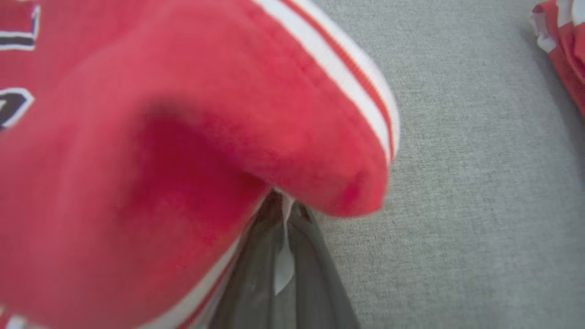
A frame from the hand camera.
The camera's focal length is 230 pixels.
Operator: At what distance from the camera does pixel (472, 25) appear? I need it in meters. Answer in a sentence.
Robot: The distance between the lens and pixel (472, 25) is 0.130 m.
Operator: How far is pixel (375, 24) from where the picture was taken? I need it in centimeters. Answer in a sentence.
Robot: Pixel (375, 24) sits 12.7 cm from the camera.
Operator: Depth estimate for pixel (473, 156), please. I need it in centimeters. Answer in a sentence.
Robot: The estimated depth of pixel (473, 156) from the camera is 10.3 cm.
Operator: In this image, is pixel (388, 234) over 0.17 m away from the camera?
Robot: nope
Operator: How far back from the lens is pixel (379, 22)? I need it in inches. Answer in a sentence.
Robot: The distance from the camera to pixel (379, 22) is 5.0 in.
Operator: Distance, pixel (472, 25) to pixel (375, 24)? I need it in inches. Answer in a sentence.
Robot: The vector from pixel (472, 25) to pixel (375, 24) has a length of 2.4 in.
